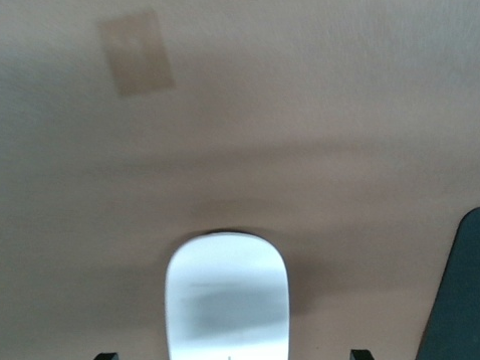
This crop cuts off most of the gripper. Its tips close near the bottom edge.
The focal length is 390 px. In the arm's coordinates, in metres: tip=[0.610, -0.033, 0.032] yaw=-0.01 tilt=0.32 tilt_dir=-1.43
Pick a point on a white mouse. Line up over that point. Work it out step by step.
White mouse: pixel (228, 290)
Where the gripper would land: (236, 316)
Error right in the picture ≈ -0.003 m
Error up in the picture ≈ 0.015 m
Picture right, in the arm's axes = (cos(yaw), sin(yaw)) = (cos(-0.01), sin(-0.01)) = (1.000, -0.010)
Picture up, in the arm's axes = (-sin(yaw), cos(yaw)) = (0.010, 1.000)
Move = error right × picture right + error up × picture up = -0.003 × (1.000, -0.010) + 0.015 × (0.010, 1.000) = (-0.003, 0.015) m
Goal = tip + move = (0.610, -0.033) + (-0.003, 0.015) = (0.607, -0.018) m
Length of the move = √((-0.003)² + 0.015²) = 0.015 m
Lined up before moving (within 0.02 m)? 0.015 < 0.02, so yes
